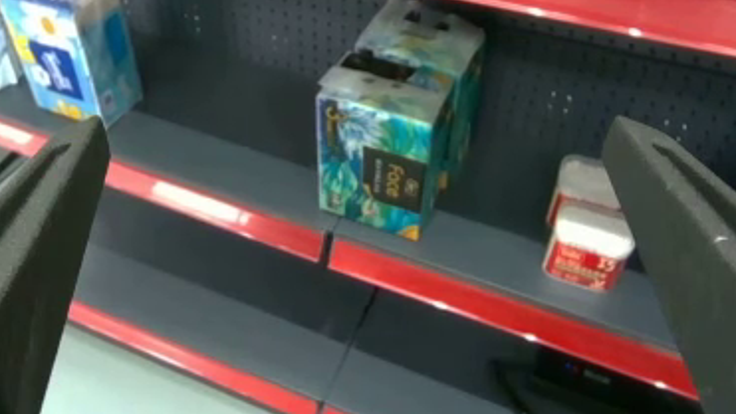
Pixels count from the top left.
The green box at (x=395, y=125) appears at a camera distance of 68 cm.
The straight-line distance between the spot at pixel (x=713, y=42) and the green box at (x=395, y=125) is 31 cm.
The depth at the spot at pixel (x=580, y=288) is 77 cm.
Seen from the camera, the spot at pixel (x=633, y=306) lies at a depth of 76 cm.
Of the spot at pixel (x=201, y=24) and the spot at pixel (x=641, y=290), nearest the camera position is the spot at pixel (x=641, y=290).
When the spot at pixel (x=713, y=42) and the spot at pixel (x=183, y=183) are compared by distance to the camera, the closer is the spot at pixel (x=713, y=42).
